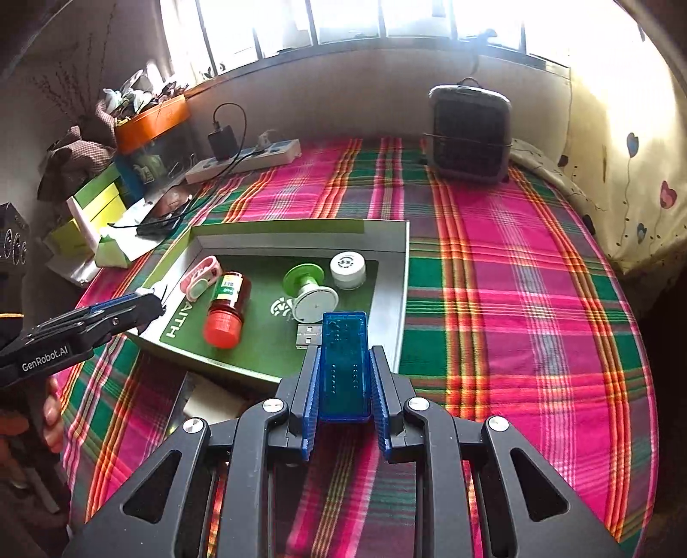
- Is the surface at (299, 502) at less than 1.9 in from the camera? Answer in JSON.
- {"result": false}
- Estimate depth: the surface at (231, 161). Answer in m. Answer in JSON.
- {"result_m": 0.449}
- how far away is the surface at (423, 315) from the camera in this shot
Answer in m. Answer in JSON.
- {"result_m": 0.192}
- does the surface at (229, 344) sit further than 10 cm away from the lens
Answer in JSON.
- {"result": true}
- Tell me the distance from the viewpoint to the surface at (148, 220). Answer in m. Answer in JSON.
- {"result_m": 0.337}
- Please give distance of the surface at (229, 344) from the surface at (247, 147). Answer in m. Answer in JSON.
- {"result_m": 0.577}
